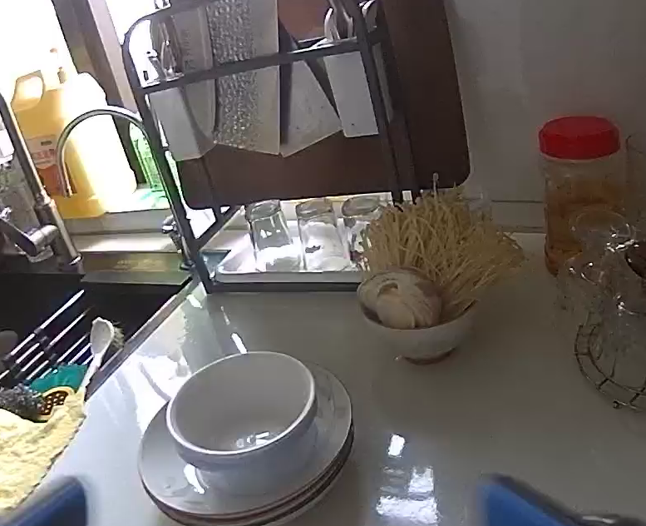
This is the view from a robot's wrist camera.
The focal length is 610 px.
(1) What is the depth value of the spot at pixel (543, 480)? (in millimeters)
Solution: Roughly 444 mm.
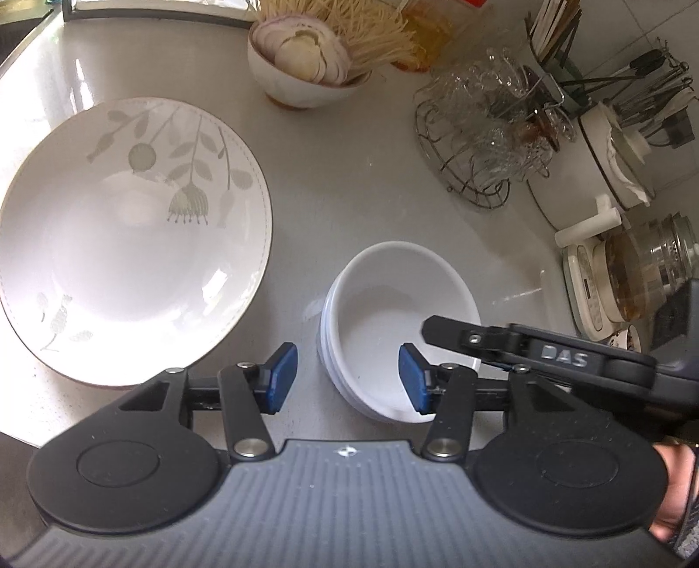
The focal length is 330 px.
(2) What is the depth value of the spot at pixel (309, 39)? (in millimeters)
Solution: Roughly 203 mm.
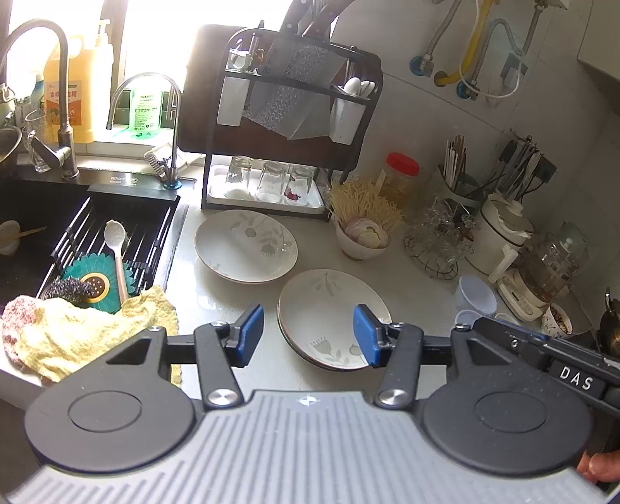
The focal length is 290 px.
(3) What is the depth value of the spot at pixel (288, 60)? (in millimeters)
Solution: Roughly 426 mm.
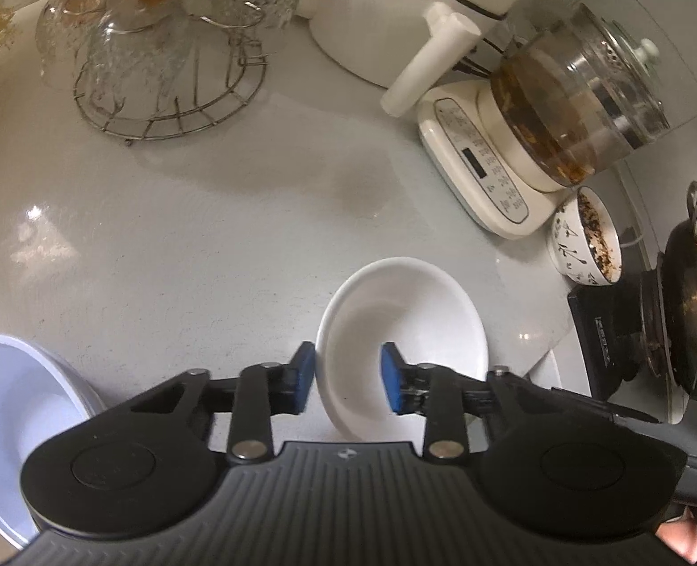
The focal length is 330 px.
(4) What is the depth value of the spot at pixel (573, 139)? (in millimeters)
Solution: Roughly 240 mm.
